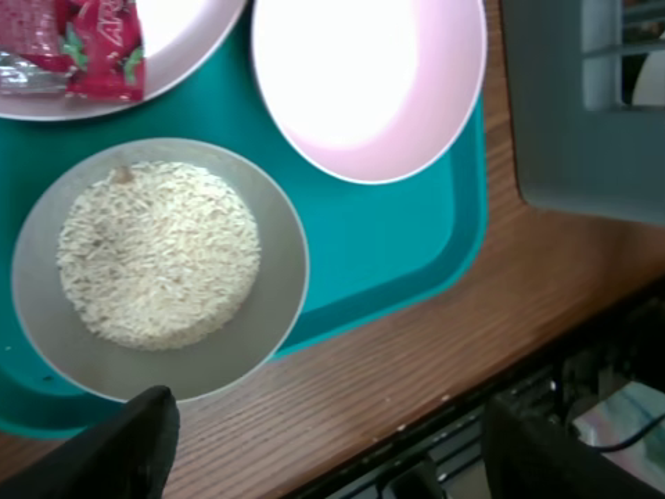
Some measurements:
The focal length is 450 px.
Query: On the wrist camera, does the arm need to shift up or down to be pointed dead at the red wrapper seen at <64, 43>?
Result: Up
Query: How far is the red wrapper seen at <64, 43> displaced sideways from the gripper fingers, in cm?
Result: 9.7 centimetres left
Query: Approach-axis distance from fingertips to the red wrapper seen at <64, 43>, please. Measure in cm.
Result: About 10.7 centimetres
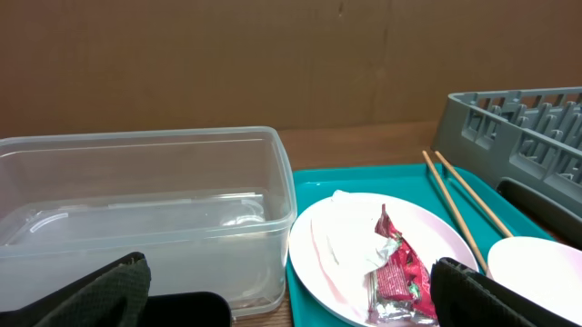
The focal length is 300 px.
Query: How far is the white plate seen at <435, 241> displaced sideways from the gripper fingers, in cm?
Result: 16.1 centimetres right
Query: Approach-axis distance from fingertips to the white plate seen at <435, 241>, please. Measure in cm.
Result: About 18.8 centimetres
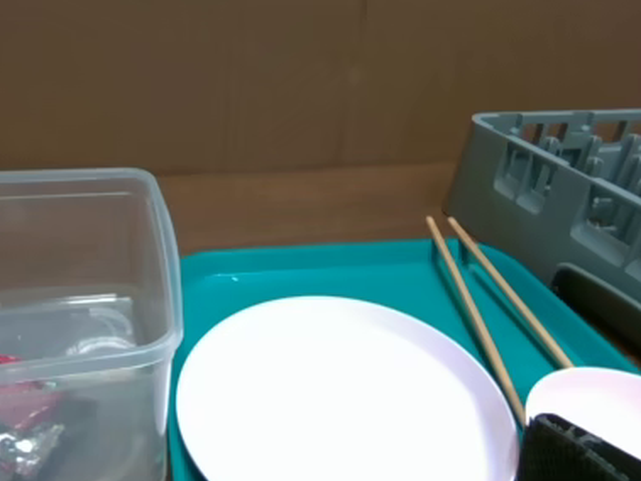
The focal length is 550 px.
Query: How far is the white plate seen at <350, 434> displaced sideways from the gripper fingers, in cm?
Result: 5.1 centimetres right
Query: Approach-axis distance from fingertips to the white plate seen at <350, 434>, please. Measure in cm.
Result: About 15.8 centimetres
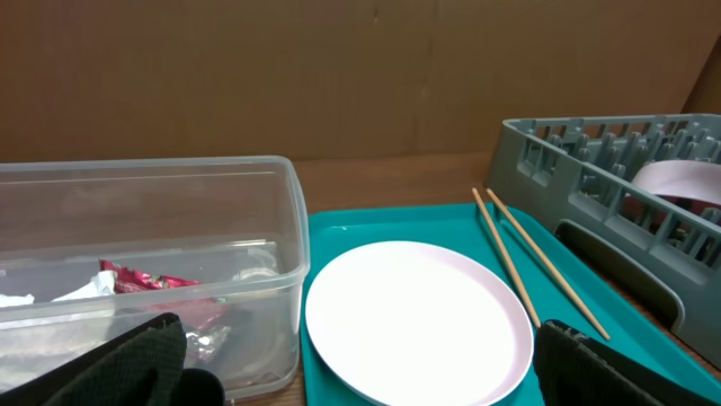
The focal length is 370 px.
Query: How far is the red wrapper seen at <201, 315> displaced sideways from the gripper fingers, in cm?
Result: 8.9 centimetres left
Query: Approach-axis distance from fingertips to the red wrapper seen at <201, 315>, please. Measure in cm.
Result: About 8.4 centimetres
